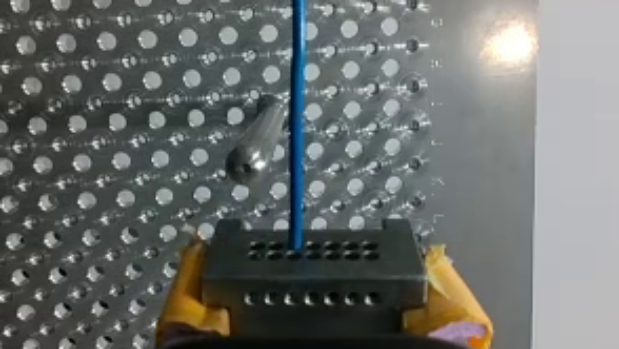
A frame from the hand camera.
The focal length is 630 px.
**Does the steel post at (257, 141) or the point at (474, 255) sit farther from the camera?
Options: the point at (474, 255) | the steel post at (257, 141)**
the point at (474, 255)

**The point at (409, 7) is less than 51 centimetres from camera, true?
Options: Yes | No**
Yes

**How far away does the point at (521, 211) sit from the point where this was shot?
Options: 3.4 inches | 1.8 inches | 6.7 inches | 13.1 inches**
13.1 inches

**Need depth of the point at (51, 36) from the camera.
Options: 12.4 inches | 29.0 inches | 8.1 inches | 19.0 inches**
12.4 inches

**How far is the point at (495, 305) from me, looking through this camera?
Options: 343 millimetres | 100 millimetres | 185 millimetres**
343 millimetres

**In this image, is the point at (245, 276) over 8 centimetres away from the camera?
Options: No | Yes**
Yes

